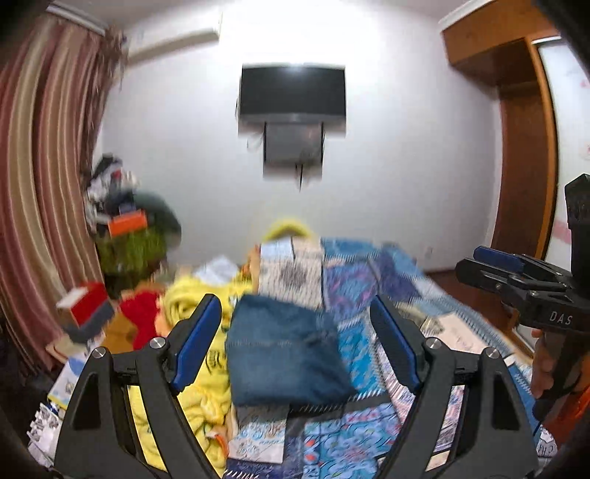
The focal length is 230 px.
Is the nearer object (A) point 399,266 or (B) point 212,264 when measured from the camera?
(A) point 399,266

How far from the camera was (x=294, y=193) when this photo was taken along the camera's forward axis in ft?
5.224

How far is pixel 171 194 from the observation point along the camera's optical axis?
1.524 metres

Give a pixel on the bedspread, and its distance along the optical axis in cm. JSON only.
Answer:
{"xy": [365, 354], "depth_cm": 44.7}

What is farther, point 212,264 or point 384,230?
point 384,230

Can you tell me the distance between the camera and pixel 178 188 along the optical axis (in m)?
1.515

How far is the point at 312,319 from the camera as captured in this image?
1.539ft

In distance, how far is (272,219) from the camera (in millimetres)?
1641

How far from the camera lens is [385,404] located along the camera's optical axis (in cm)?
31.4

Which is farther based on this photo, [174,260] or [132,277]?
[174,260]

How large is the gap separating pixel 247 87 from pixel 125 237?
1.278 metres

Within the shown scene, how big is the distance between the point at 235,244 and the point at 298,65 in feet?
4.630

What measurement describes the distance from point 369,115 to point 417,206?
0.831m

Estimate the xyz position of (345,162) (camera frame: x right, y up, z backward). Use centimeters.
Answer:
(35.8, 53.7, -153.2)

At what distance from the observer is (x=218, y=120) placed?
138.6 centimetres

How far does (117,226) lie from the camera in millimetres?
1060

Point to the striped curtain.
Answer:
(44, 166)

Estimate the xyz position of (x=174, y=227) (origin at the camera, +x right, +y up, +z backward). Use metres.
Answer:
(-0.927, 0.077, -1.554)

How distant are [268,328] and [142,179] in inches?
66.02
